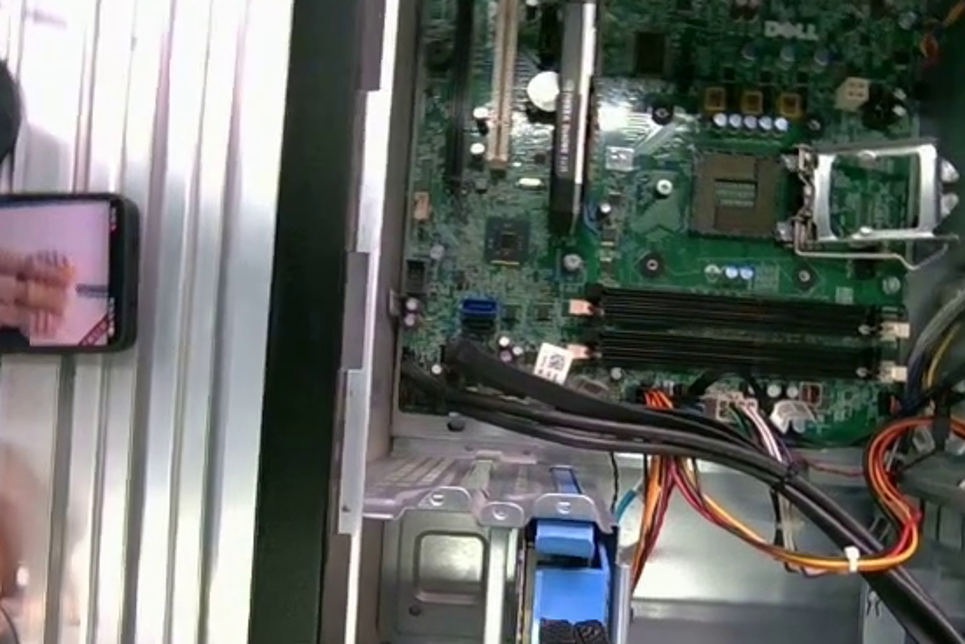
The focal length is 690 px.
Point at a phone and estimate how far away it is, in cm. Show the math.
Location: (53, 252)
Endpoints: (56, 195), (56, 352)
Span in pixels = 352 - 195 = 157 px
Physical span ~ 7.9 cm
Distance from the camera = focal length * physical span / span in pixels = 690 * 7.9 / 157 = 34.7 cm
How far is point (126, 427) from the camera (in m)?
0.35
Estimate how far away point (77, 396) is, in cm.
35.5
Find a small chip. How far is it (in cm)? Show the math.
Location: (647, 42)
Endpoints: (650, 32), (650, 76)
Span in pixels = 76 - 32 = 44 px
Physical span ~ 2.2 cm
Distance from the camera = focal length * physical span / span in pixels = 690 * 2.2 / 44 = 34.5 cm
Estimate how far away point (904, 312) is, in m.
0.33
